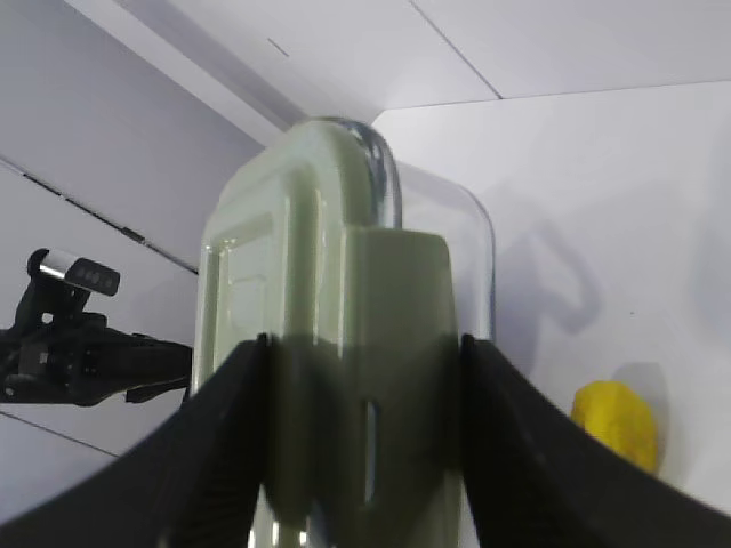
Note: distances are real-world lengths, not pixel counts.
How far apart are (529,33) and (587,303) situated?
280 mm

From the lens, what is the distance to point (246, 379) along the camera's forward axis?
0.095 metres

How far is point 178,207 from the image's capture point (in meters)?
1.243

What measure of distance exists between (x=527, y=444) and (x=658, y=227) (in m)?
0.408

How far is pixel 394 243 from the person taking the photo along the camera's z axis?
10.8 cm

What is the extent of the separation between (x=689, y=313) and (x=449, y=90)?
1.574ft

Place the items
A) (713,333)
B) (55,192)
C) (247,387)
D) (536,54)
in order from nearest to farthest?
1. (247,387)
2. (713,333)
3. (536,54)
4. (55,192)

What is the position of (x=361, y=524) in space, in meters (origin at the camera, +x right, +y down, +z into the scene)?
(-0.001, 0.047, 0.097)

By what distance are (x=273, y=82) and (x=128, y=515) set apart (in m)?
1.167

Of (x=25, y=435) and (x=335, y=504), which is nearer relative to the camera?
(x=335, y=504)

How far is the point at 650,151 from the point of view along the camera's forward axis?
478mm

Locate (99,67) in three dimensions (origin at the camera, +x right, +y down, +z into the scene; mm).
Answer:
(-542, -375, 1143)

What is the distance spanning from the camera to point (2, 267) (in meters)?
1.041

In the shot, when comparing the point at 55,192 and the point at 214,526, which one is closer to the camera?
the point at 214,526

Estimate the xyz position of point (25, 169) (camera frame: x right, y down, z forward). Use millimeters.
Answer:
(-646, -158, 1067)

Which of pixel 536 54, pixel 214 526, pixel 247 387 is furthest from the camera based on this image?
pixel 536 54

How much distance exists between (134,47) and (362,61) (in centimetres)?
63.2

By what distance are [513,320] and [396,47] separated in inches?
16.61

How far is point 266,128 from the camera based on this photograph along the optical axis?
1.327 meters

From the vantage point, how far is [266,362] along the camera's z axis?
0.353ft

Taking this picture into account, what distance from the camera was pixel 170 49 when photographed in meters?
1.170

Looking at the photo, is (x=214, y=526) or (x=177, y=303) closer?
(x=214, y=526)

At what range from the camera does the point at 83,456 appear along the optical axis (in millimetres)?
1174
